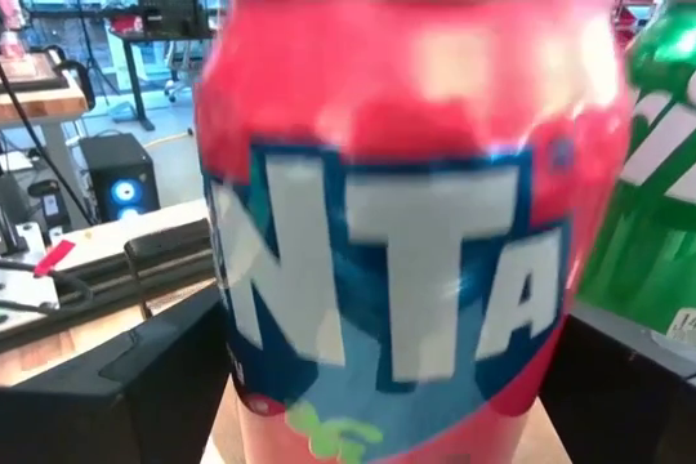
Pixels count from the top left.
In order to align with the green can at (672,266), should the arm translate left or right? right
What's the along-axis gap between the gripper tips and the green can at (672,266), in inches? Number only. 0.5
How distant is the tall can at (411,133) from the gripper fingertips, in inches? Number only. 2.6
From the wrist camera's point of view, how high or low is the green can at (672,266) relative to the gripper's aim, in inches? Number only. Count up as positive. 0.1
